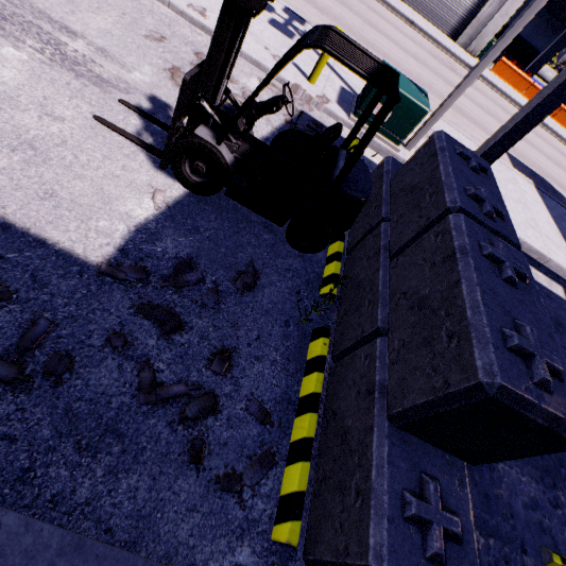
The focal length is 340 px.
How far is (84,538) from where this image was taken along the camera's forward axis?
1.93 meters

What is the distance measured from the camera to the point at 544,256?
9646 millimetres

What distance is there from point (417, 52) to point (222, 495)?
900 inches

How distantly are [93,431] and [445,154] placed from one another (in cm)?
476

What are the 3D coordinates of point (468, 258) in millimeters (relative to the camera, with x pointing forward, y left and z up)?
(3006, -1575, 204)

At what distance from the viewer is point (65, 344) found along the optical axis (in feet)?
9.11

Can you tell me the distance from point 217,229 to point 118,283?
1.50 meters

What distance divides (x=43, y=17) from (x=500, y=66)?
3253cm

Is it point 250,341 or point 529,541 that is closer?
point 250,341

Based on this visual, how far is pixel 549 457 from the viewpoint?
20.8 feet

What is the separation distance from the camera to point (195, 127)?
4.21m

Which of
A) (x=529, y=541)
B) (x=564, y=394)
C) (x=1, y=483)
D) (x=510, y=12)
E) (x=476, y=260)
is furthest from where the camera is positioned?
(x=510, y=12)

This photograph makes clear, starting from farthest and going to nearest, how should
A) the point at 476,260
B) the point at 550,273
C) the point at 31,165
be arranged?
the point at 550,273
the point at 31,165
the point at 476,260

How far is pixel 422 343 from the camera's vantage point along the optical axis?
2.89 metres

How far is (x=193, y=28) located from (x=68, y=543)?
29.2 ft

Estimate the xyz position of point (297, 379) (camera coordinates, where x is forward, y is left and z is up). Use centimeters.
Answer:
(374, -15, -107)

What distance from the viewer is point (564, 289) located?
33.8 feet

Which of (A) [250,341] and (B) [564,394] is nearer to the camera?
(B) [564,394]

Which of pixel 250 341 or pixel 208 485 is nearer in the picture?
pixel 208 485

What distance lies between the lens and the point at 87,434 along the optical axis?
8.26ft

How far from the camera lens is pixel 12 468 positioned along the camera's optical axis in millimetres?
2202

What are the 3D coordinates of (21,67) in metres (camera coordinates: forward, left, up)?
(4.27, 3.40, 2.80)

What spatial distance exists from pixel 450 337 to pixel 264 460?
1.93 meters
